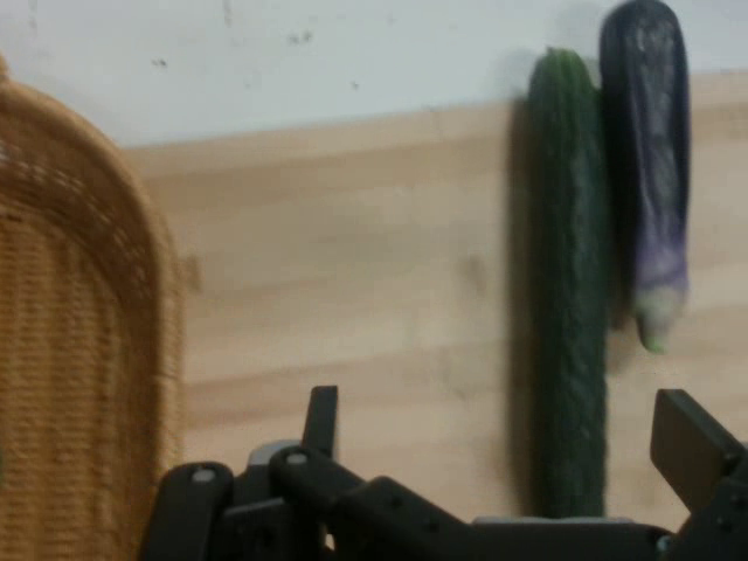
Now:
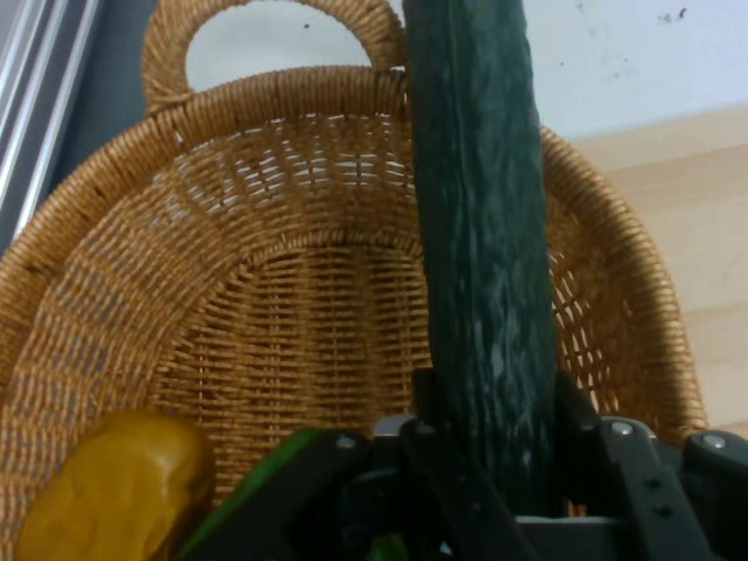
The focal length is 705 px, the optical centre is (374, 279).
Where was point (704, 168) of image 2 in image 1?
[283, 172]
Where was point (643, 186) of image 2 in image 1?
[236, 182]
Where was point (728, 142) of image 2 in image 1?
[306, 151]
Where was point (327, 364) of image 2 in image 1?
out of view
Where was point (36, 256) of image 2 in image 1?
out of view
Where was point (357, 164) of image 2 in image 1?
out of view
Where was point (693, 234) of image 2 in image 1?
[265, 225]
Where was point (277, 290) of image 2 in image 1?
out of view
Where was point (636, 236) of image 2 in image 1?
[154, 233]
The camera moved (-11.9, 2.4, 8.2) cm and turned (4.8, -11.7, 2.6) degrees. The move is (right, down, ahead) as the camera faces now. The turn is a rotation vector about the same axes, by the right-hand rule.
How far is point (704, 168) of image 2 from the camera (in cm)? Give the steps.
Same point in image 1: (283, 172)
Lens distortion: small
Corrected for the turn = (283, 172) rotated by (-4.8, 11.7, -2.6) degrees = (424, 233)
Disparity in x = 424 - 704 = -280 px
Pixels from centre = 424 - 374 = 50 px
Depth = (focal length * move right - pixels from centre * move ahead) / disparity = (705 * (-11.9) - 50 * 8.2) / (-280) = (-8389.5 - 410) / (-280) = -8799.5 / (-280) = 31.4 cm
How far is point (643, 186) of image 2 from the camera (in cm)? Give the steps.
Same point in image 1: (236, 182)
Lens distortion: small
Corrected for the turn = (236, 182) rotated by (-4.8, 11.7, -2.6) degrees = (379, 246)
Disparity in x = 379 - 643 = -264 px
Pixels from centre = 379 - 374 = 5 px
Depth = (focal length * move right - pixels from centre * move ahead) / disparity = (705 * (-11.9) - 5 * 8.2) / (-264) = (-8389.5 - 41) / (-264) = -8430.5 / (-264) = 31.9 cm
